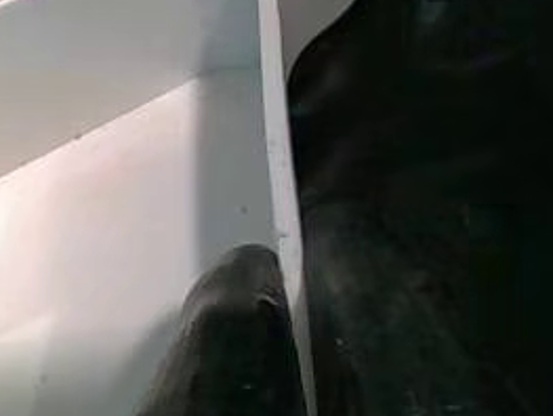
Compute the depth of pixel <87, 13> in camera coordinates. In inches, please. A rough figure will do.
5 inches
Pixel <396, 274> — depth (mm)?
77 millimeters
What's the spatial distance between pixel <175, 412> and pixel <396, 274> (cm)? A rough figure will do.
2 centimeters
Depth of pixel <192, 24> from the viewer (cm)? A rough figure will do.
14 centimeters
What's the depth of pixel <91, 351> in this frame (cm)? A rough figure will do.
13 centimeters
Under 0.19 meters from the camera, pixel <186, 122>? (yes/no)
yes
